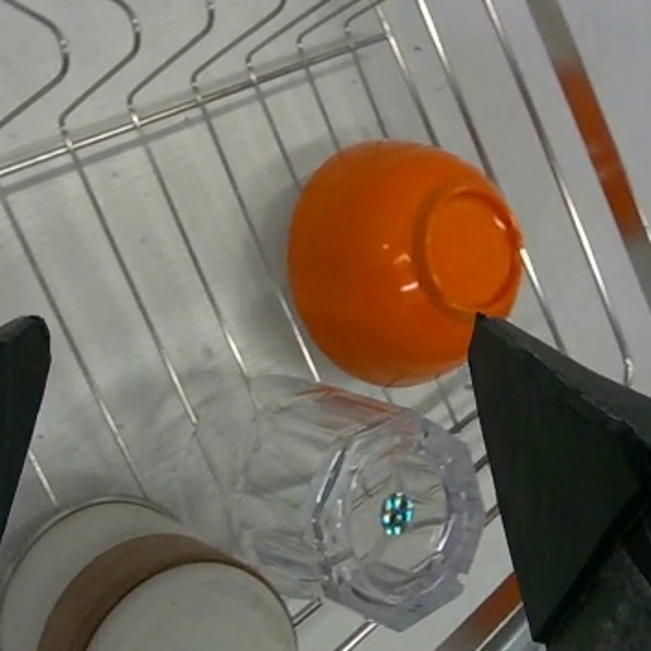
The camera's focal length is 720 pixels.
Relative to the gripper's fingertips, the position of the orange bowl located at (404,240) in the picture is higher.
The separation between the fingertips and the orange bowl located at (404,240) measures 6 inches.
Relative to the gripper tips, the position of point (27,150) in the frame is higher.
